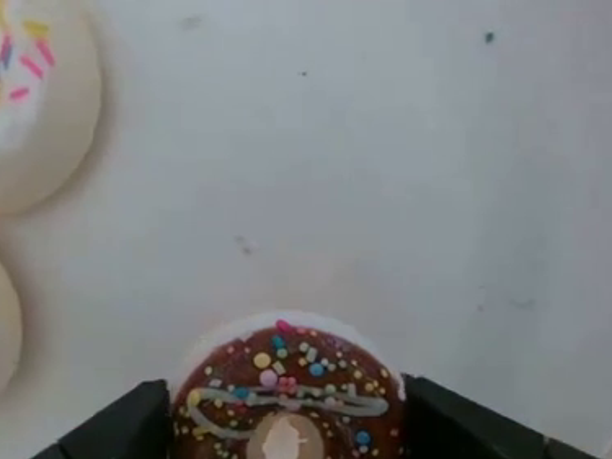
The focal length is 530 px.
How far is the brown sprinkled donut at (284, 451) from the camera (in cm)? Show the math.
Physical span: about 3.9 cm
Edge pixels: (173, 442), (399, 442)
Span in pixels = 399 - 173 = 226 px
Depth = focal length * physical span / span in pixels = 530 * 3.9 / 226 = 9.1 cm
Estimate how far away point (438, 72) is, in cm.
10.4
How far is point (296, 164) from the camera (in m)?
0.108
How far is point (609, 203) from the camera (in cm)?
10.1
